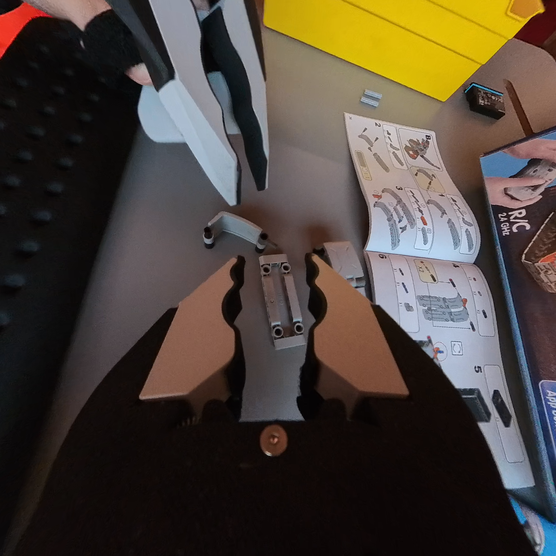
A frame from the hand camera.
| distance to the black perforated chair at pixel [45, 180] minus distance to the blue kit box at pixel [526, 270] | -1.6 inches |
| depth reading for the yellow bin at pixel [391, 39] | 10.8 inches |
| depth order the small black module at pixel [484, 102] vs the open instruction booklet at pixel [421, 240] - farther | The small black module |
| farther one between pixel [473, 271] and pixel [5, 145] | Pixel [473, 271] |
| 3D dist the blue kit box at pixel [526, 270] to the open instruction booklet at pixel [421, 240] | 3.2 inches |
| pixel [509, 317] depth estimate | 8.7 inches |
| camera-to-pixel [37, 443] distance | 5.0 inches |
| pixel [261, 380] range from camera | 6.4 inches |
